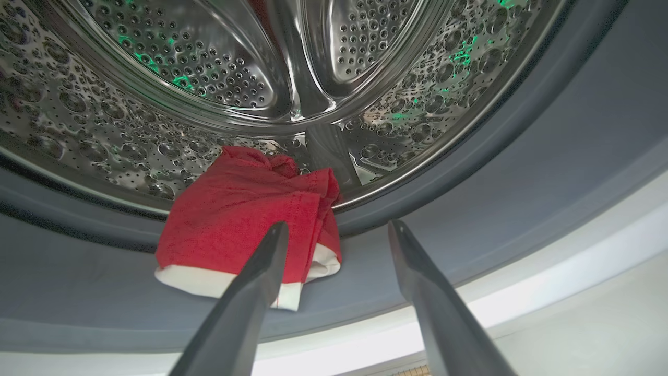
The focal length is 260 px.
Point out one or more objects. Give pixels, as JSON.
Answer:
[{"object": "steel drum", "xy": [209, 63]}, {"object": "grey rubber ring", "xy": [521, 172]}]

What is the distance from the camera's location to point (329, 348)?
0.615 ft

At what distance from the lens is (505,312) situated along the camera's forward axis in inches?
6.07

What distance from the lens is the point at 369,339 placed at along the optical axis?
18.6 centimetres

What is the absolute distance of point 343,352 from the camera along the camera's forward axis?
0.615 ft

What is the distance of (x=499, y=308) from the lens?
0.510ft
